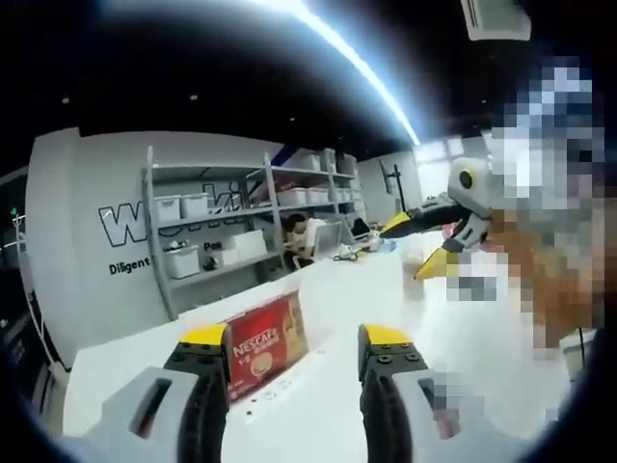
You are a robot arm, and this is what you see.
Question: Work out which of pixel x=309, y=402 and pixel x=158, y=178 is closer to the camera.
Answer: Pixel x=309, y=402

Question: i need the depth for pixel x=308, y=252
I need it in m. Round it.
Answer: About 2.1 metres

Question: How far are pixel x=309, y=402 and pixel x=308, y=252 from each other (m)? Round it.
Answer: About 1.8 metres

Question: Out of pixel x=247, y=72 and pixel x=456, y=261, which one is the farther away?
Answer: Pixel x=247, y=72

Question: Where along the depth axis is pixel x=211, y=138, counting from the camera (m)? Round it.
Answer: About 2.5 metres

